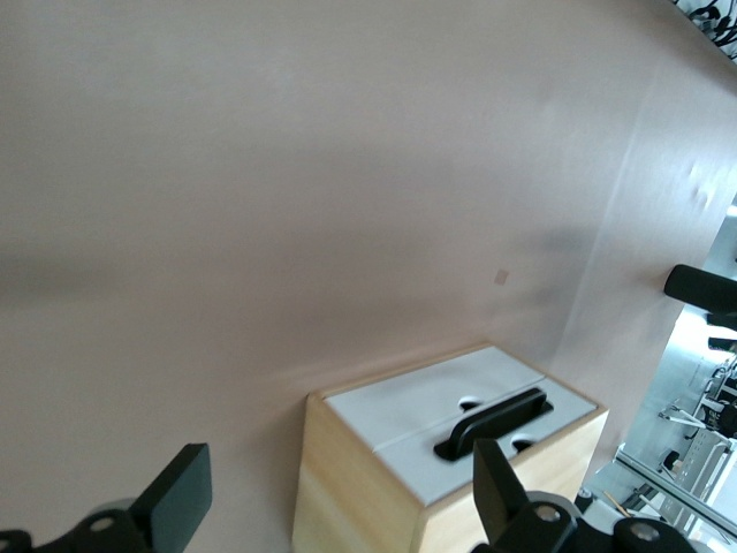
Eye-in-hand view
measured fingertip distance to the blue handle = not found
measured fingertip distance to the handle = 0.368 m
